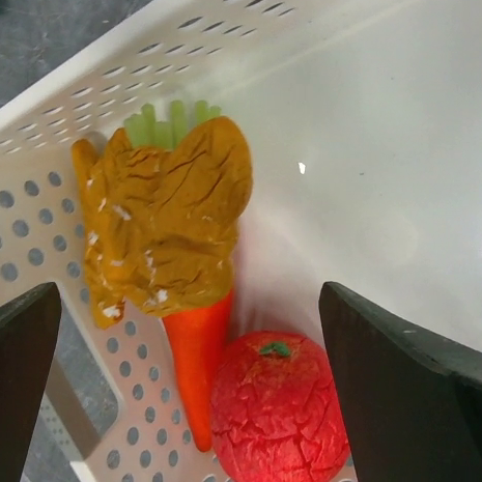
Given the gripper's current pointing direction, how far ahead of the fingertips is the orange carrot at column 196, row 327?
0.8 in.
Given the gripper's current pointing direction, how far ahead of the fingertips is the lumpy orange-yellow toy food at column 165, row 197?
1.1 in.
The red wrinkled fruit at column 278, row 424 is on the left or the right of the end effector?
Right.
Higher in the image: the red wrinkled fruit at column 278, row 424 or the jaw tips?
The jaw tips.
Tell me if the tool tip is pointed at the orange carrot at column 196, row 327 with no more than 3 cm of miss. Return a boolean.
False
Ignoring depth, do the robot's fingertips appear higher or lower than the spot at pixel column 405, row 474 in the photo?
Higher.
